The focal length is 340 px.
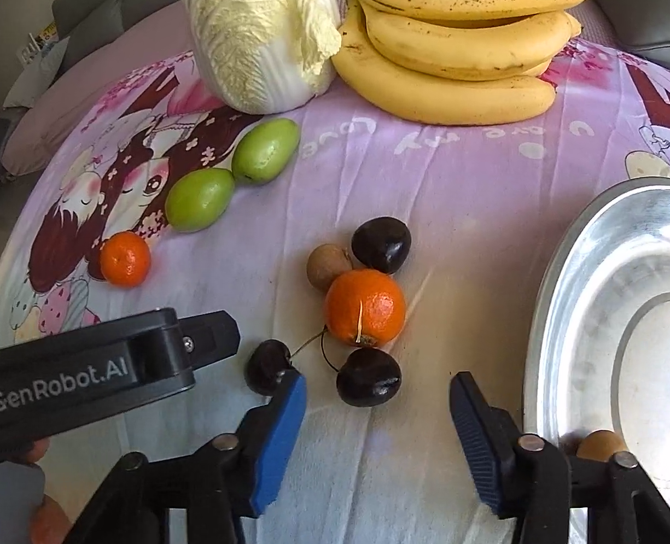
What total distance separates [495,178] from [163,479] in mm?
212

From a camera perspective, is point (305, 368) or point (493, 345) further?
point (305, 368)

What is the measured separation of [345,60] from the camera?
8.11 inches

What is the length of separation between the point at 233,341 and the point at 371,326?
0.06 m

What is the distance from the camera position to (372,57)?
0.660ft

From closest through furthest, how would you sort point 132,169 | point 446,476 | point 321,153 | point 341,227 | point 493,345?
1. point 446,476
2. point 493,345
3. point 341,227
4. point 321,153
5. point 132,169

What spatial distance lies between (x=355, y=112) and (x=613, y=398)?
0.818ft

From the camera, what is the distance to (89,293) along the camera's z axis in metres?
0.24

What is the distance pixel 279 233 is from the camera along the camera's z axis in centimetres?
20.5

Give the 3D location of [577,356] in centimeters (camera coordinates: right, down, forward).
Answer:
(11.8, 4.1, 13.0)

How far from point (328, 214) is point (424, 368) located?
0.345ft

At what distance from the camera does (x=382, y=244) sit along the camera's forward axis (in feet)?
0.54

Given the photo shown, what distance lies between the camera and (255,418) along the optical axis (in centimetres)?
8.7

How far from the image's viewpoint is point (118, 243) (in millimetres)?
207

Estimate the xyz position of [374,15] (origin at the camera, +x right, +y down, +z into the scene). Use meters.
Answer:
(0.021, -0.179, 0.183)

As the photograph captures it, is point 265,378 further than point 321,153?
No

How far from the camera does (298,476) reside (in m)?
0.14

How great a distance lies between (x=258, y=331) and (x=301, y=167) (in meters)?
0.12

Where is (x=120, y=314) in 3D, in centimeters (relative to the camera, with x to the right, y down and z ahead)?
(-16.5, 2.9, 21.8)

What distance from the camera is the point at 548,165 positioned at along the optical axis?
6.82 inches

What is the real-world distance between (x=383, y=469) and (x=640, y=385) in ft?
0.47

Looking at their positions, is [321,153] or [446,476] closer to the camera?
[446,476]

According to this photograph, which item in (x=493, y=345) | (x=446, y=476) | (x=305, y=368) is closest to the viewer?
(x=446, y=476)
